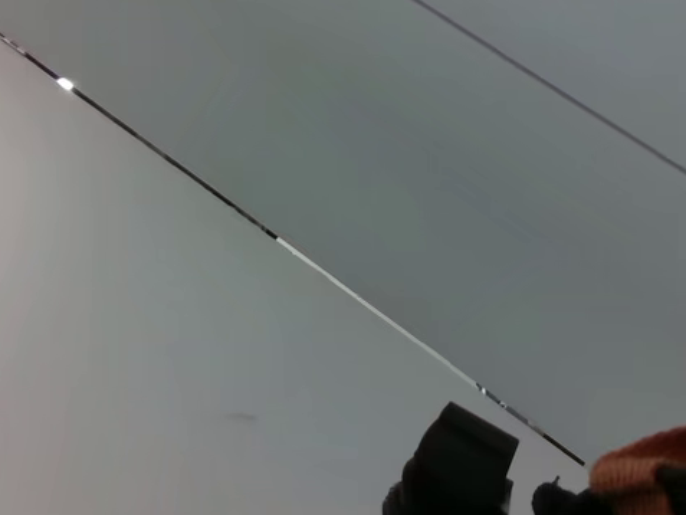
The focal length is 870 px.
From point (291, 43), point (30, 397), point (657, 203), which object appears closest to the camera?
point (657, 203)

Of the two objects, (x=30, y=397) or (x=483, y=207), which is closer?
(x=483, y=207)

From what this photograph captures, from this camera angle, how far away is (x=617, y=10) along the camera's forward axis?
1.750 feet

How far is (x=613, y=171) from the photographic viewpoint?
625 mm

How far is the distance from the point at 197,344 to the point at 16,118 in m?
0.325

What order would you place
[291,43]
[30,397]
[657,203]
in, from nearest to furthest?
[657,203], [291,43], [30,397]

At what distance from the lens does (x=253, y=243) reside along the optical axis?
919 mm

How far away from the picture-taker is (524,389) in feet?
2.787

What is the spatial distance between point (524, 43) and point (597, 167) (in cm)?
11.0

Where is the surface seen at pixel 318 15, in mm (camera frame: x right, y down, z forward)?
(-19, -192, 686)

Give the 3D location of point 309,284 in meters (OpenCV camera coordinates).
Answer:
(-0.034, 0.028, 0.906)

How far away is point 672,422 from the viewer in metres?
0.768

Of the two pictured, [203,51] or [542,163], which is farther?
[203,51]

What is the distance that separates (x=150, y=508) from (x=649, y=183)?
0.516 metres

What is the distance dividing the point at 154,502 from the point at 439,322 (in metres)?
0.312

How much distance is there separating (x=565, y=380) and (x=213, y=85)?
430 mm

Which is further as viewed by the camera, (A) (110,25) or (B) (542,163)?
(A) (110,25)

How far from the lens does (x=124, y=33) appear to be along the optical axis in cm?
84.6

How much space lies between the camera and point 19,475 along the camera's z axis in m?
0.804

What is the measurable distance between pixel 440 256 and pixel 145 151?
1.185 ft

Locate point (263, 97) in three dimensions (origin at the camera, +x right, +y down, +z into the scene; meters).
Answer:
(-0.072, -0.146, 0.791)

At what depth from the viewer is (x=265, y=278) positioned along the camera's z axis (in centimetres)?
90.5

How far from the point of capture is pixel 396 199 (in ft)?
2.556
